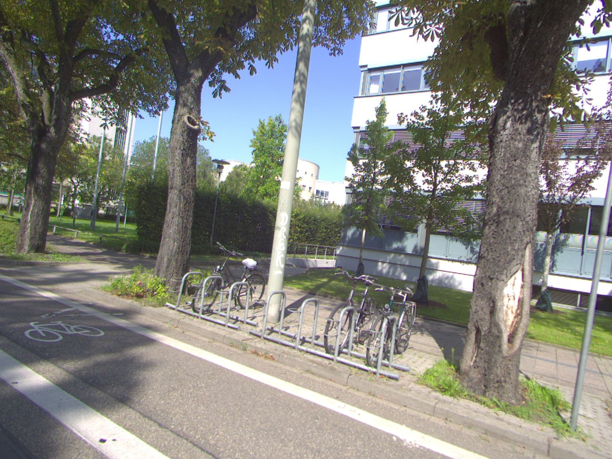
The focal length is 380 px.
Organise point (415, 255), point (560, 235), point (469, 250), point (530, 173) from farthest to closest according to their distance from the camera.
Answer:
point (415, 255) > point (469, 250) > point (560, 235) > point (530, 173)

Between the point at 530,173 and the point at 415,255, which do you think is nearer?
the point at 530,173

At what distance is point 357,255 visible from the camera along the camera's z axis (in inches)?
736

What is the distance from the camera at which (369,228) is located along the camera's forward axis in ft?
51.8

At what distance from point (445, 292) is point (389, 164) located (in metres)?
6.01

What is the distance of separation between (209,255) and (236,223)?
10.1 feet

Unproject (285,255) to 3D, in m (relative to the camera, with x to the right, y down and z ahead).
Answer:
(-0.35, 0.43, 6.49)

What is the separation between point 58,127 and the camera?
1110 centimetres

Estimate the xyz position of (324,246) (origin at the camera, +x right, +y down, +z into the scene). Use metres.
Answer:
(1.39, 1.22, 27.90)

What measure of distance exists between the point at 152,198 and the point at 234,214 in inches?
175

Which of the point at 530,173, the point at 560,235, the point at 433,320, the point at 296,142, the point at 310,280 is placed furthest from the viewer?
the point at 560,235

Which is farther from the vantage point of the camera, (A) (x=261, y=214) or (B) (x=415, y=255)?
(A) (x=261, y=214)

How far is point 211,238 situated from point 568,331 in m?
14.9

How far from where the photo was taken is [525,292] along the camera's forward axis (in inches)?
163

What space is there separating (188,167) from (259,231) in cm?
1409

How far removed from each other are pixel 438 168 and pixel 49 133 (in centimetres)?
1083

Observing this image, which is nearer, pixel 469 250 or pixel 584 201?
pixel 584 201

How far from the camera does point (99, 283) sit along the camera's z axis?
8548 mm

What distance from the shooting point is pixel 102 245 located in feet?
53.9

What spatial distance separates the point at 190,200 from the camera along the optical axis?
758 cm

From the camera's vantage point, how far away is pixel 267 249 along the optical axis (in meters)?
22.9

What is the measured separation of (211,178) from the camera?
173 ft

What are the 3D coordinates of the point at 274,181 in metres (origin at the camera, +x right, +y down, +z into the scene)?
(-2.68, -3.90, 32.17)
